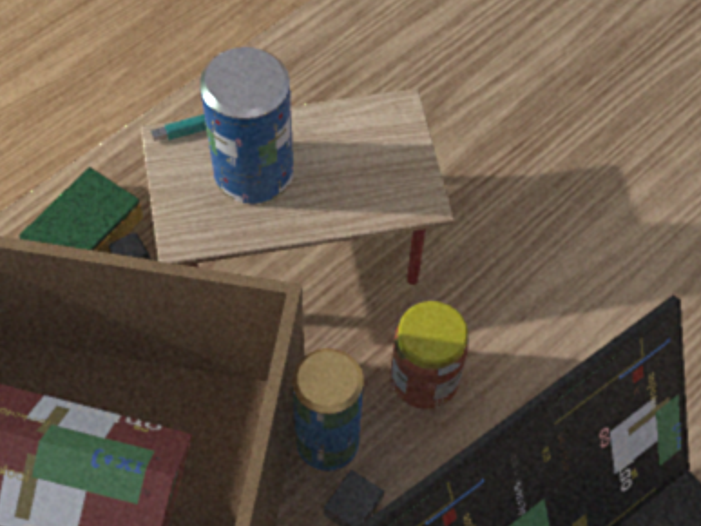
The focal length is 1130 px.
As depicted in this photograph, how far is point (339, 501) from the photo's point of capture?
0.908 m

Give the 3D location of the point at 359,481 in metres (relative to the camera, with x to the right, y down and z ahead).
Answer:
(0.007, 0.179, 0.917)

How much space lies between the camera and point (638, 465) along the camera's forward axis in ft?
2.896

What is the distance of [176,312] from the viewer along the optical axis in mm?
893

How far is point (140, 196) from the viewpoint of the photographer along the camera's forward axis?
1.075 meters

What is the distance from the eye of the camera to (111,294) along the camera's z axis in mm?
884

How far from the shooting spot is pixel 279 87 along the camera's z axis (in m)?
0.840

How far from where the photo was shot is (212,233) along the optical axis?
3.017 feet

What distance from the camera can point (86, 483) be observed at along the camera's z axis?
2.424 feet
